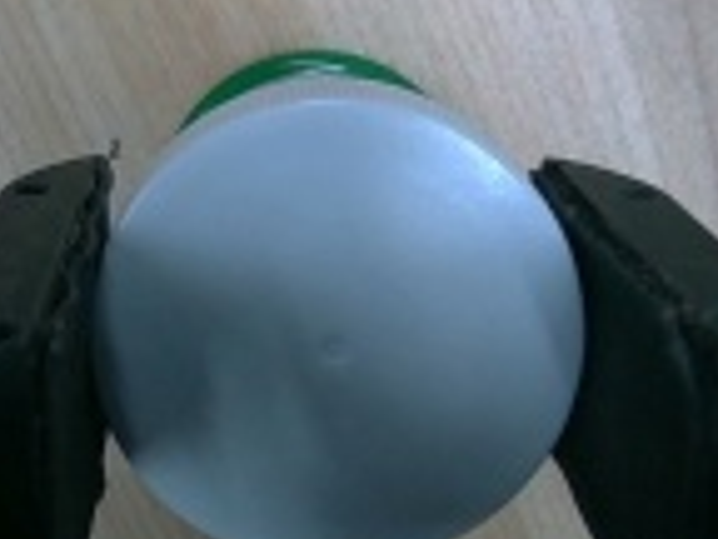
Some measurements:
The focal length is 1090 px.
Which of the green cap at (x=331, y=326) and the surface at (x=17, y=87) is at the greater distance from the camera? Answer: The surface at (x=17, y=87).
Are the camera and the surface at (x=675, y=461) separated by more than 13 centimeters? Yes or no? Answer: No.
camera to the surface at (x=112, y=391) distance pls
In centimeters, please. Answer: Estimated at 8.2 centimeters.
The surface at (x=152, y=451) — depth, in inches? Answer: It's 3.2 inches away.
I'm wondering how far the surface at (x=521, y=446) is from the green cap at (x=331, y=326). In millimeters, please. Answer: Somewhere around 17 millimeters.
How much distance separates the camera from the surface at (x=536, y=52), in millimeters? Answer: Looks like 137 millimeters.
